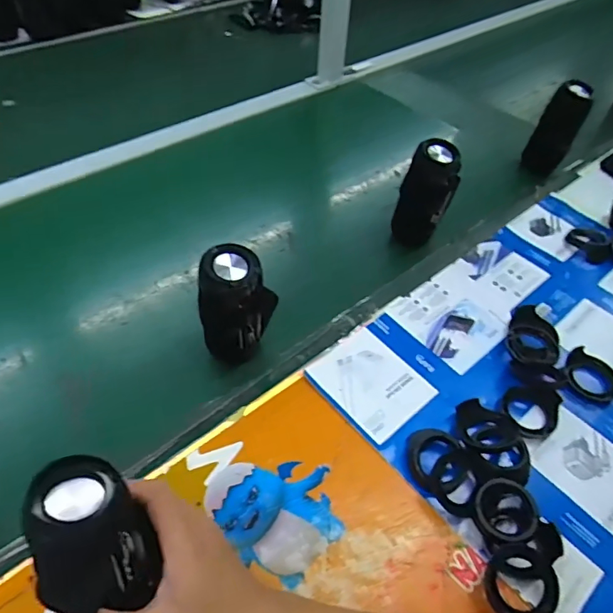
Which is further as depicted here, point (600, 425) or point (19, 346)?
point (19, 346)

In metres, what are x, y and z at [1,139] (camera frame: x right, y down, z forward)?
(-0.780, -0.427, 1.243)

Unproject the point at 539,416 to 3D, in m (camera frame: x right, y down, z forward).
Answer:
(0.259, 0.122, 0.539)

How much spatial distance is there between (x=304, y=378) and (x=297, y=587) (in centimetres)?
20.8

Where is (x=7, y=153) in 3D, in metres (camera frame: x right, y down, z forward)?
(-0.782, -0.400, 1.269)

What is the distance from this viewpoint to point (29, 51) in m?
1.180

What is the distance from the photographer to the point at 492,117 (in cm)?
110.7

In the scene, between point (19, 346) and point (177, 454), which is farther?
point (19, 346)

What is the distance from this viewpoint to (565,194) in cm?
90.4

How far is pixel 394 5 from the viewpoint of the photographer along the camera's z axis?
179.8cm

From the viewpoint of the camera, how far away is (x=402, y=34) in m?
1.795

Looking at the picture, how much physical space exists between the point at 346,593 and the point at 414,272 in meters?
0.408

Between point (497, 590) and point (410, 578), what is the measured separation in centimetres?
7.4

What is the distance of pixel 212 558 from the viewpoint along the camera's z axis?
36.2cm

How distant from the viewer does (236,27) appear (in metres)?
1.369

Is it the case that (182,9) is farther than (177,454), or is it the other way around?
(182,9)

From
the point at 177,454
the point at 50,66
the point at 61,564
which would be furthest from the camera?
the point at 50,66

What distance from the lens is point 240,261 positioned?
0.490 meters

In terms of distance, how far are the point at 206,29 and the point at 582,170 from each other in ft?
3.578

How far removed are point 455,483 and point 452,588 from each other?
0.323 feet

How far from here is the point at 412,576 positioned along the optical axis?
0.431 m

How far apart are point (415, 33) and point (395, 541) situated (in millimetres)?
1800

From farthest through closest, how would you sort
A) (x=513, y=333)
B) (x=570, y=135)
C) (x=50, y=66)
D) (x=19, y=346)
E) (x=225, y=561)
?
(x=50, y=66) > (x=19, y=346) > (x=570, y=135) > (x=513, y=333) > (x=225, y=561)
